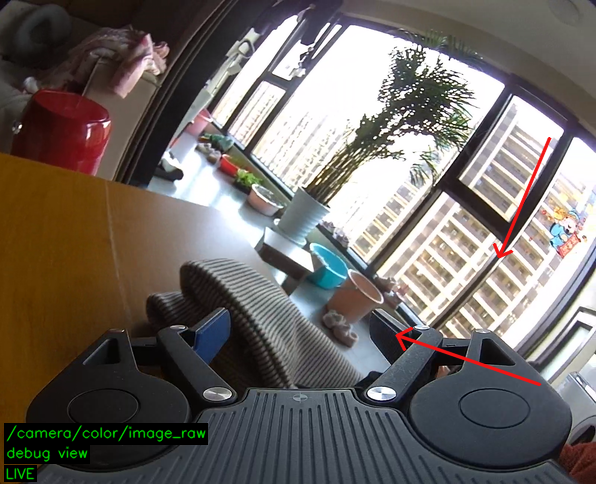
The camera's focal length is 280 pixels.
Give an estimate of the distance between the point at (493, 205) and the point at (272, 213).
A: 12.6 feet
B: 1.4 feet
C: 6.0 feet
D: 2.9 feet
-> C
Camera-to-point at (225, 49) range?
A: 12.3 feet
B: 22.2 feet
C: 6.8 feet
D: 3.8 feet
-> D
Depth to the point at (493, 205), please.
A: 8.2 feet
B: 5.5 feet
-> B
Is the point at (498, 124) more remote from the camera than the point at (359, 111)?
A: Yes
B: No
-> B
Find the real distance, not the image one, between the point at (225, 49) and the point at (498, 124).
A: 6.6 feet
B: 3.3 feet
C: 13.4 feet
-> A
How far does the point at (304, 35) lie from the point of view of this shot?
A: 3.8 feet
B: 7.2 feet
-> B
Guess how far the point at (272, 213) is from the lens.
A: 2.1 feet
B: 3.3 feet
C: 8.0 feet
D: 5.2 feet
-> C
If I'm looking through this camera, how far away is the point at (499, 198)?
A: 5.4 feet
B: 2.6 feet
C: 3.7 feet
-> A
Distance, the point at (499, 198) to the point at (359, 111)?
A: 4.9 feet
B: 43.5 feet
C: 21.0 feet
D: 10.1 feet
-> A
